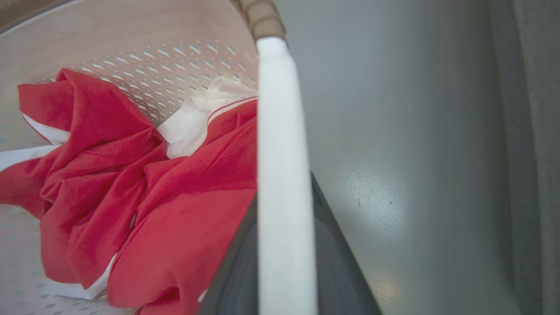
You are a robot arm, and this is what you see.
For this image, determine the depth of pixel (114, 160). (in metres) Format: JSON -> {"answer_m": 0.168}
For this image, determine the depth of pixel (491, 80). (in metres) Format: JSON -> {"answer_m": 0.163}
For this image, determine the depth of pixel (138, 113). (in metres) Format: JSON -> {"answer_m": 0.180}
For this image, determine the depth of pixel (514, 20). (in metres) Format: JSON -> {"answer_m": 0.137}
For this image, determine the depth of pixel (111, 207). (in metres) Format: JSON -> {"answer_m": 0.165}
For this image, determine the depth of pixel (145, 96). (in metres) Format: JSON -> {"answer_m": 0.186}
